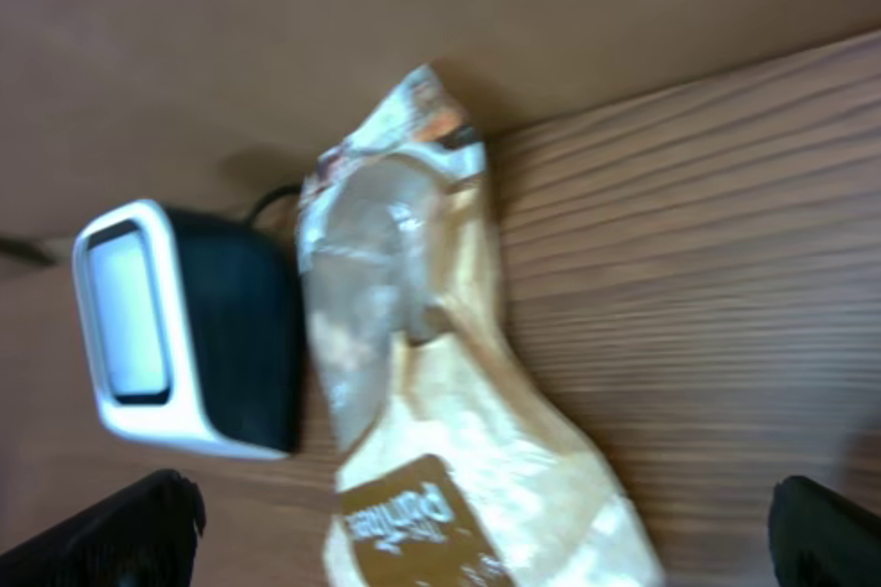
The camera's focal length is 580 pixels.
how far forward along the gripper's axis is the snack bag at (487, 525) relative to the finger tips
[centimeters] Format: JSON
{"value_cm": 6.3}
